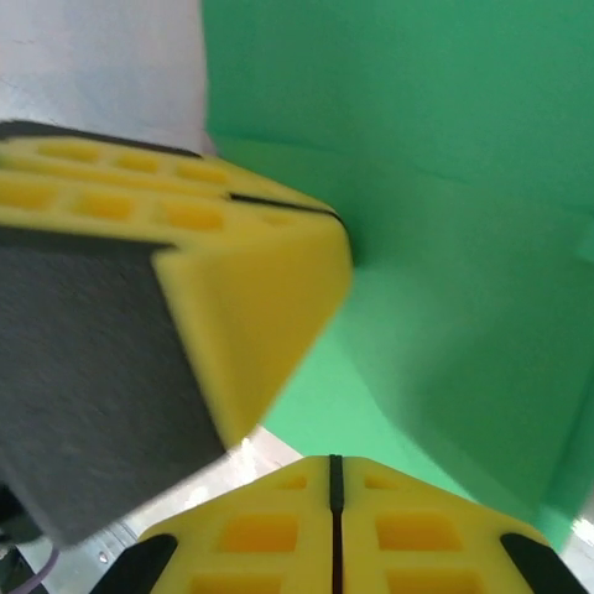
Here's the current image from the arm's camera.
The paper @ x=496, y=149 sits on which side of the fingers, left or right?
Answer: Right
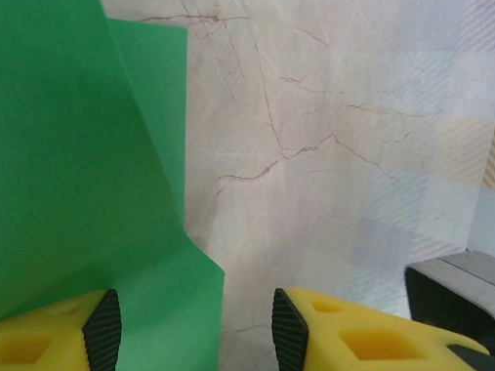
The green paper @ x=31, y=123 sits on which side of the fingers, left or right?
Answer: Left
